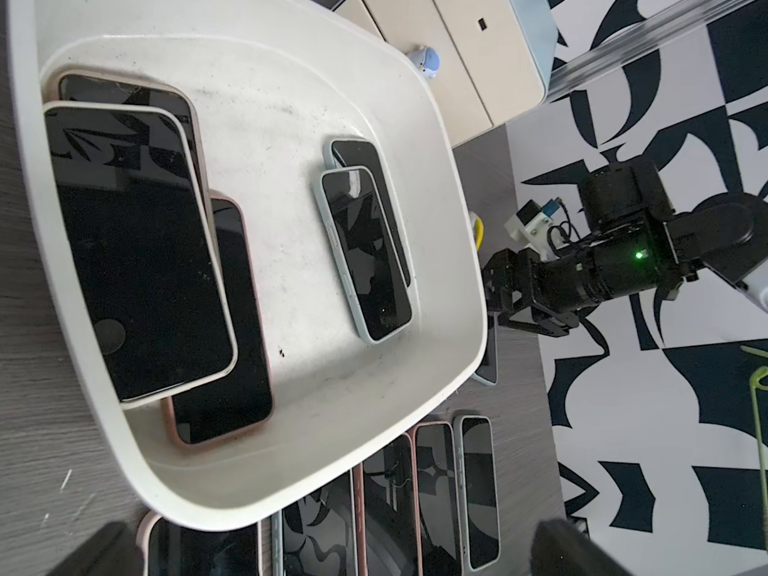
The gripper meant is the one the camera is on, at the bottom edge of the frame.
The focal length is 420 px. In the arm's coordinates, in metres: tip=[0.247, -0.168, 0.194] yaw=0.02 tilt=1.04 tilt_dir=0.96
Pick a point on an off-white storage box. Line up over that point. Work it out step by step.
Off-white storage box: at (26, 42)
Where the gripper would land: (141, 507)
Offset right in the image: about -0.068 m
Offset up in the image: about 0.162 m
Image right, in the arm's axes = (cos(yaw), sin(yaw)) = (cos(0.02), sin(0.02)) = (1.000, 0.020)
Image up, in the arm's axes = (-sin(yaw), cos(yaw)) = (-0.020, 1.000)
Move = offset right * image right + offset up * image up = -0.068 * (1.000, 0.020) + 0.162 * (-0.020, 1.000) = (-0.071, 0.161) m
New position = tip + move = (0.247, -0.168) + (-0.071, 0.161) = (0.176, -0.007) m
Distance to move = sqrt((-0.071)^2 + 0.161^2) = 0.176 m
Lined up before moving (within 0.02 m)? 0.176 >= 0.02, so no
